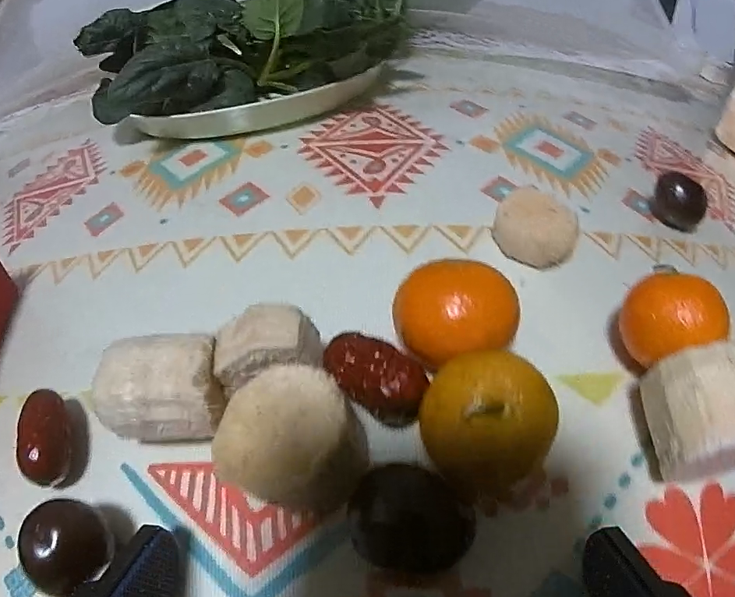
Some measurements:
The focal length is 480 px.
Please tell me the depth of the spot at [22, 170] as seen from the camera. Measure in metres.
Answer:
0.259
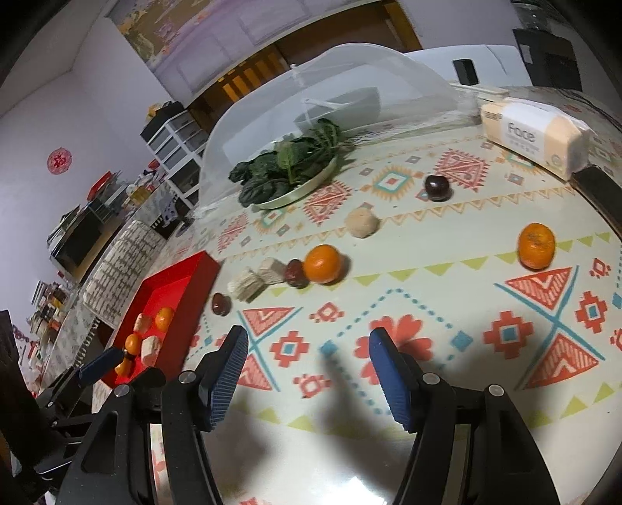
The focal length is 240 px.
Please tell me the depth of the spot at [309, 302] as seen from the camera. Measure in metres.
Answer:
0.212
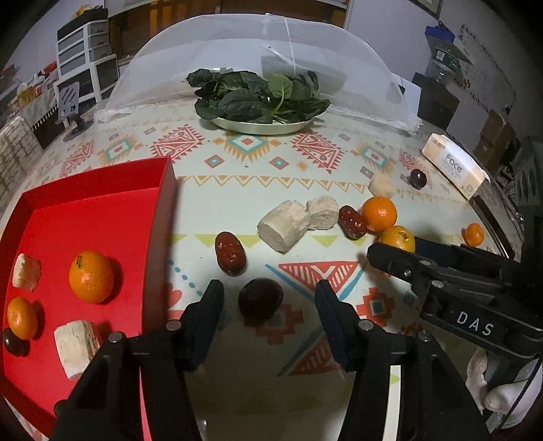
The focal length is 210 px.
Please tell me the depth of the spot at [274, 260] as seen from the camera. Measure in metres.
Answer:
0.151
